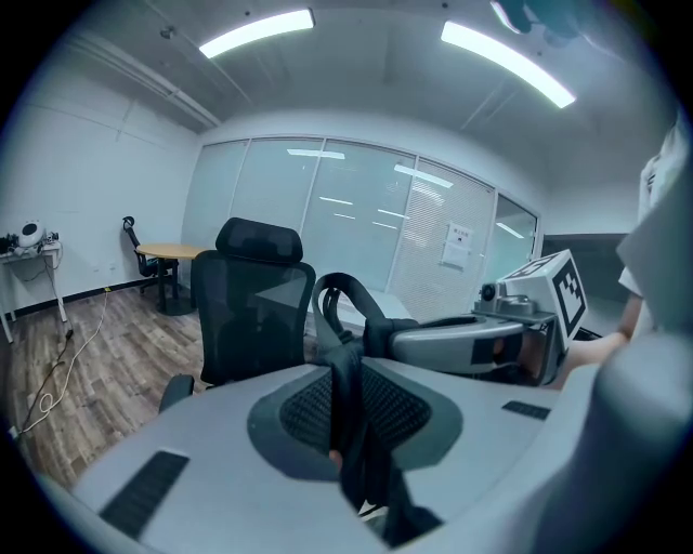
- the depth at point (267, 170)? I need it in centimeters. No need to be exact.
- 164 cm
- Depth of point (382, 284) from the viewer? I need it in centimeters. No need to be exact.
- 171 cm
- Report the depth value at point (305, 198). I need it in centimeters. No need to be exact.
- 166 cm
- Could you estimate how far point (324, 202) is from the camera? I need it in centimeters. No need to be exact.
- 164 cm
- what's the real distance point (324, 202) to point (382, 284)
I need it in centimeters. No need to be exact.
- 107 cm
